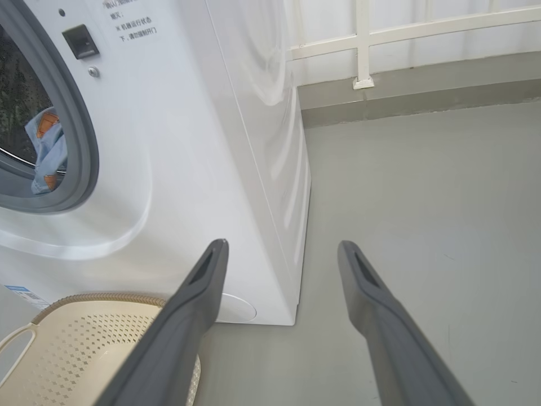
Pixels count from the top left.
The photo places the spot at pixel (x=125, y=244) at a depth of 341 millimetres.
Checking the spot at pixel (x=432, y=227) against the spot at pixel (x=84, y=181), the one with less depth is the spot at pixel (x=84, y=181).
The distance between the camera and the spot at pixel (x=361, y=197) comes out to 623 millimetres.
The estimated depth of the spot at pixel (x=494, y=152) from the camera is 622 millimetres.
The estimated depth of the spot at pixel (x=469, y=356) from the camera is 343 millimetres.
Judging by eye, the spot at pixel (x=212, y=213) is 278 millimetres from the camera.
distance from the spot at pixel (x=212, y=213) to the spot at pixel (x=125, y=244) is roughly 142 millimetres
